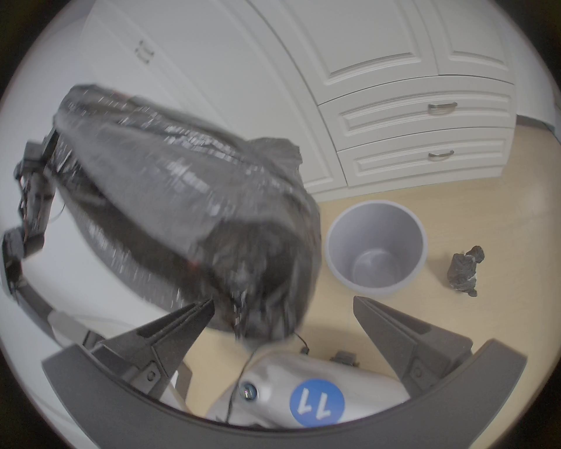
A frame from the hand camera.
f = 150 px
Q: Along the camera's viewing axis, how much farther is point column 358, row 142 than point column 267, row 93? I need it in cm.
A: 6 cm behind.
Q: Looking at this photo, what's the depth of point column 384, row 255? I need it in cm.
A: Point column 384, row 255 sits about 46 cm away.
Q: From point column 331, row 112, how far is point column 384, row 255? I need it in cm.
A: 51 cm
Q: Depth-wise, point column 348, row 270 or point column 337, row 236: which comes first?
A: Looks like point column 337, row 236.
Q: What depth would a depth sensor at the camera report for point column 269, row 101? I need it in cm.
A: Point column 269, row 101 sits about 41 cm away.
